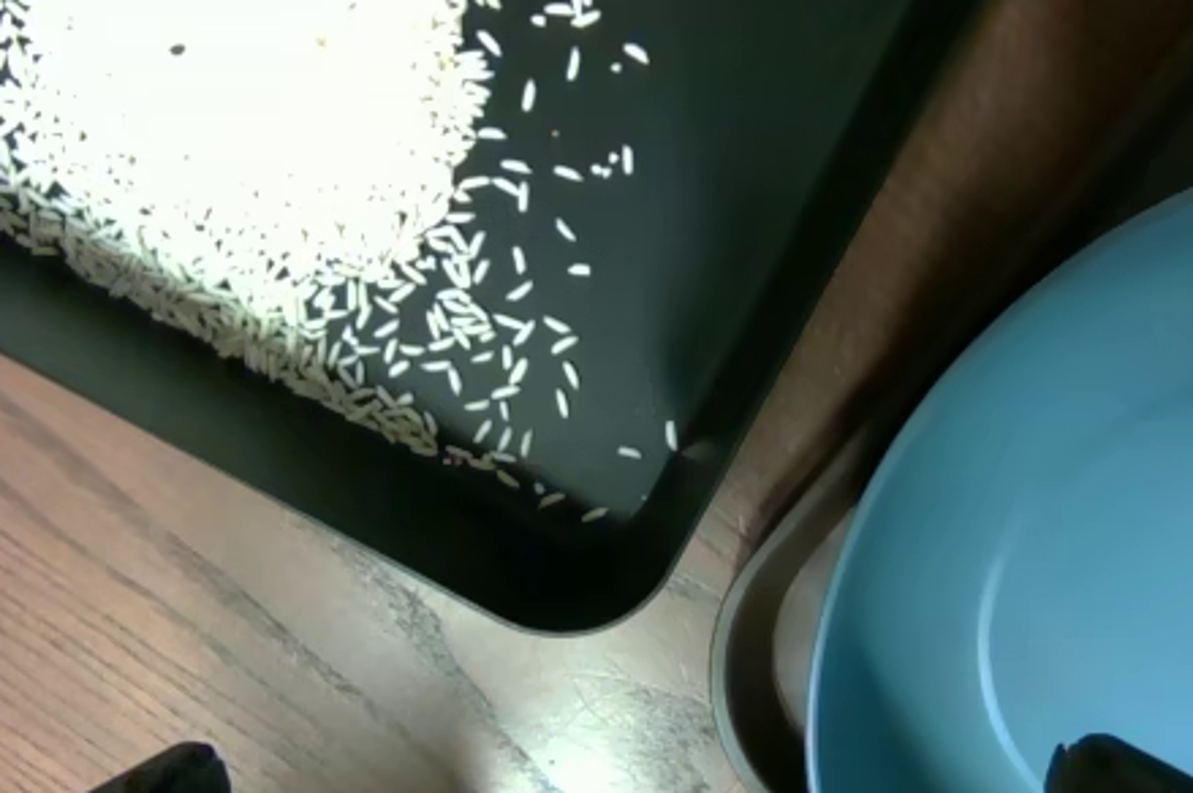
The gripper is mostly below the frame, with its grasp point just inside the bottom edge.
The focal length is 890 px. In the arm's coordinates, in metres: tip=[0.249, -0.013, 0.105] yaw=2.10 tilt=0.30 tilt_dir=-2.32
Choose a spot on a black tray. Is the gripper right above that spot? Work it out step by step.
Black tray: at (764, 112)
Going straight down, the gripper lands at: (666, 578)
Offset right in the image: about 0.018 m
Offset up in the image: about 0.094 m
Image right, in the arm's axes = (cos(yaw), sin(yaw)) = (cos(2.10), sin(2.10)) = (-0.505, 0.863)
Image up, in the arm's axes = (-sin(yaw), cos(yaw)) = (-0.863, -0.505)
Move = offset right * image right + offset up * image up = 0.018 * (-0.505, 0.863) + 0.094 * (-0.863, -0.505) = (-0.090, -0.032) m
Goal = tip + move = (0.249, -0.013) + (-0.090, -0.032) = (0.159, -0.045) m
Distance to move = sqrt((-0.090)^2 + (-0.032)^2) = 0.096 m
Lined up (within 0.02 m)? 0.096 >= 0.02, so no
